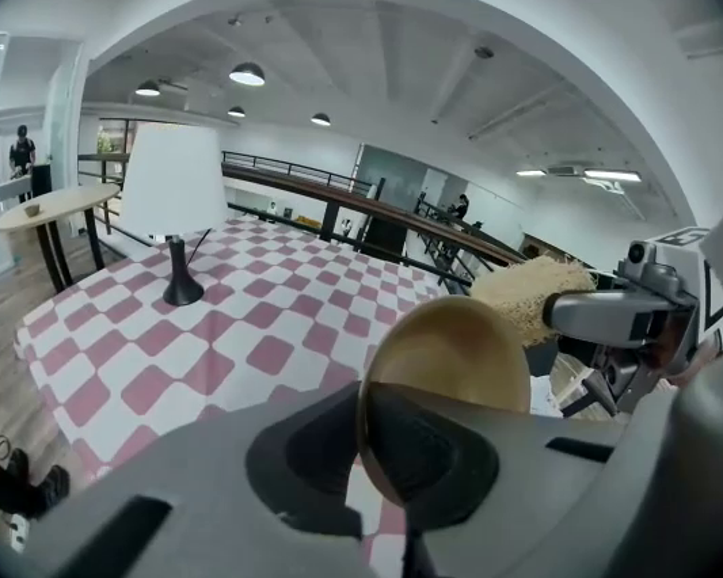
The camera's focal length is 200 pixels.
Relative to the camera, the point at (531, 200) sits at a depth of 5.2 m.
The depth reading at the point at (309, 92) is 4.2 m.
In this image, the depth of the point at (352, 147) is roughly 5.2 m.
